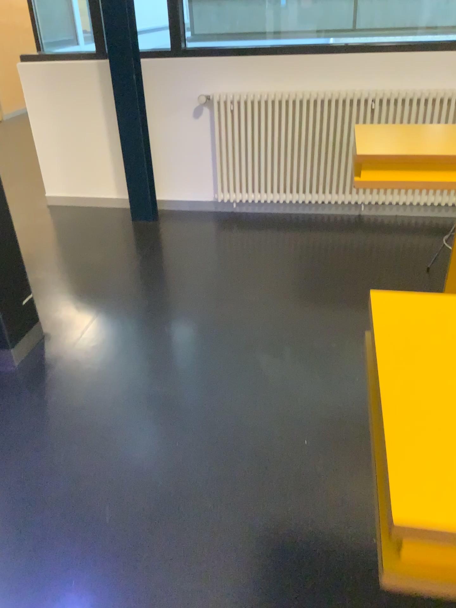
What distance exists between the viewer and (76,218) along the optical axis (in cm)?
388

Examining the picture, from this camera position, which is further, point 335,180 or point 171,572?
point 335,180

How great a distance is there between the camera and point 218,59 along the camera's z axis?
3.38 m

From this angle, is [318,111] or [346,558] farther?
[318,111]

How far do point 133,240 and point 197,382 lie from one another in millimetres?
1639

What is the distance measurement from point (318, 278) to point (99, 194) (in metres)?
2.05

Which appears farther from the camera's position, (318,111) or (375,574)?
(318,111)

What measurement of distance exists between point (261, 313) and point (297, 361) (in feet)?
1.39

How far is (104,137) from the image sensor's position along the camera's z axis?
378cm

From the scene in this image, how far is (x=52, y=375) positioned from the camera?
7.31 feet

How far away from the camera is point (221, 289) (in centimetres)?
283

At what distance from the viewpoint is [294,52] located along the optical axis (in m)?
3.29

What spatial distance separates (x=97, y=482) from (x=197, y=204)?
258cm

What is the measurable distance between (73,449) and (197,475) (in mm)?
474

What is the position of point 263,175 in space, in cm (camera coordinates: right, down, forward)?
(26, -87, 363)

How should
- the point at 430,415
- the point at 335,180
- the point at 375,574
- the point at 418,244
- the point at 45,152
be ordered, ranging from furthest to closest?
the point at 45,152 > the point at 335,180 > the point at 418,244 > the point at 375,574 > the point at 430,415

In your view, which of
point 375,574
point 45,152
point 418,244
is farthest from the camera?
point 45,152

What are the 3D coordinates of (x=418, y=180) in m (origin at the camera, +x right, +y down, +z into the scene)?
(0.66, -0.40, 1.75)

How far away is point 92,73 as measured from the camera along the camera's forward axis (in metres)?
3.57

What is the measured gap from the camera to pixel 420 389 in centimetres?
71

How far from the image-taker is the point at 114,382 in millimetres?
2166

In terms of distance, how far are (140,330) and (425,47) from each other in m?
2.46

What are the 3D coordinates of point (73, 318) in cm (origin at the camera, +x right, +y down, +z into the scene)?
(-79, 11, 262)
